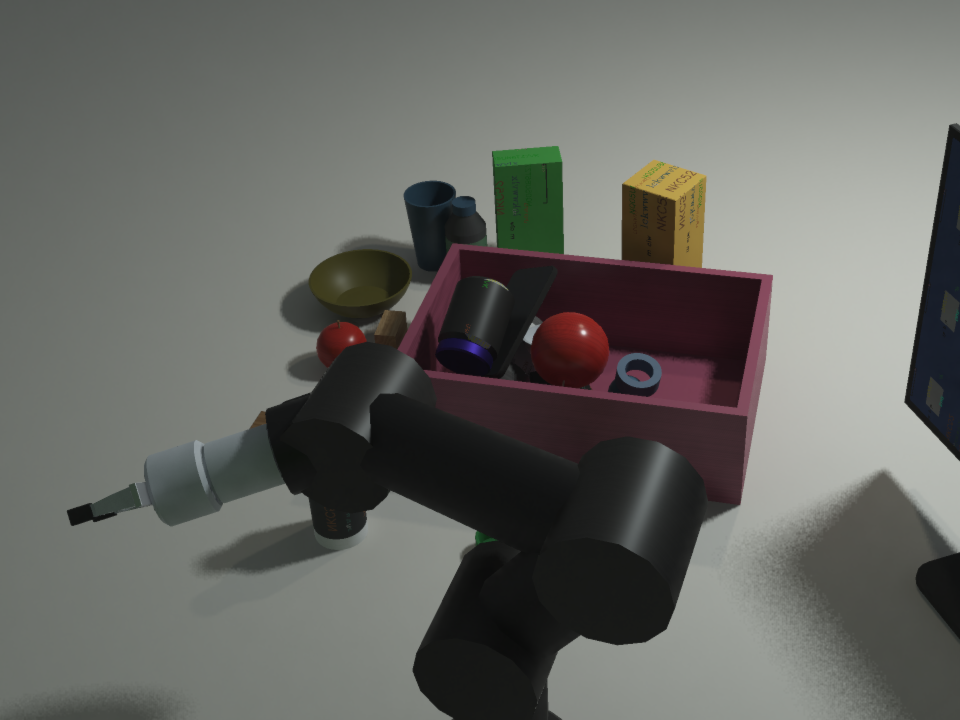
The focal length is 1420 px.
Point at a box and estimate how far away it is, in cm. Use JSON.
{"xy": [529, 199], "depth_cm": 178.2}
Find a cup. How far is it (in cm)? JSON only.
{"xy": [429, 220], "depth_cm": 181.7}
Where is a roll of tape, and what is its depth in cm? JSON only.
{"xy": [640, 365], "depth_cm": 159.5}
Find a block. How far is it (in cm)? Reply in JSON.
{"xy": [391, 328], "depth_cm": 172.0}
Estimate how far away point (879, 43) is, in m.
2.361
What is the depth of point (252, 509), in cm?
151.8
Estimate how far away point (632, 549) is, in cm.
93.0
